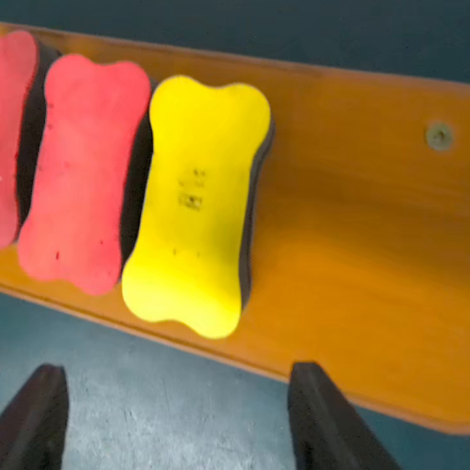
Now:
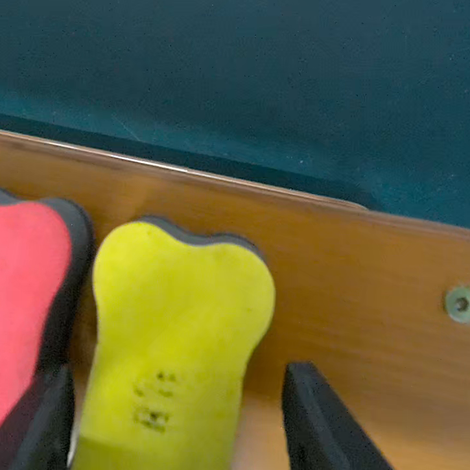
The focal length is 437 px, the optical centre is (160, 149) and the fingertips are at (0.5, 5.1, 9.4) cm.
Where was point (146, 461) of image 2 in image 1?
[187, 229]
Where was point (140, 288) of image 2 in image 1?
[180, 116]
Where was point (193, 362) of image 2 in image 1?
[216, 161]
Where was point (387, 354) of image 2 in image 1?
[380, 176]
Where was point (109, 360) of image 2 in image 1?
[161, 163]
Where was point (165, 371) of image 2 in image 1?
[198, 169]
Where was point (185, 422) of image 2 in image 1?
[212, 202]
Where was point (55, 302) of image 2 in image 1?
[140, 124]
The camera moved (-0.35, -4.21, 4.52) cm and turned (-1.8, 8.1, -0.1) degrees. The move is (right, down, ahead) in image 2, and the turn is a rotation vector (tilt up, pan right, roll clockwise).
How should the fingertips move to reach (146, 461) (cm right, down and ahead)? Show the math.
In image 1: (187, 229)
Lens distortion: small
With the camera's turn undone = (187, 229) rotated by (1.8, -8.1, 0.1) degrees = (125, 215)
Disparity in y = 215 - 461 = -246 px
Pixels from centre = 215 - 149 = 66 px
Depth = (focal length * move down - pixels from centre * move ahead) / disparity = (437 * (-4.21) - 66 * 4.52) / (-246) = (-1839.77 - 298.32) / (-246) = -2138.09 / (-246) = 8.7 cm
Right of the camera: about -0.3 cm
Down from the camera: about 5.8 cm
Offset = (right, down, depth) - fingertips = (-0.3, 5.8, 8.7) - (0.5, 5.1, 9.4) = (-0.8, 0.7, -0.7) cm
Between the fingers? yes
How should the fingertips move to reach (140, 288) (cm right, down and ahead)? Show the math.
In image 1: (180, 116)
Lens distortion: small
With the camera's turn undone = (180, 116) rotated by (1.8, -8.1, 0.1) degrees = (118, 102)
Disparity in y = 102 - 288 = -186 px
Pixels from centre = 102 - 149 = -47 px
Depth = (focal length * move down - pixels from centre * move ahead) / disparity = (437 * (-4.21) - (-47) * 4.52) / (-186) = (-1839.77 - (-212.44)) / (-186) = -1627.33 / (-186) = 8.7 cm
Right of the camera: about -0.4 cm
Down from the camera: about 2.6 cm
Offset = (right, down, depth) - fingertips = (-0.4, 2.6, 8.7) - (0.5, 5.1, 9.4) = (-0.9, -2.5, -0.7) cm
Between the fingers? no
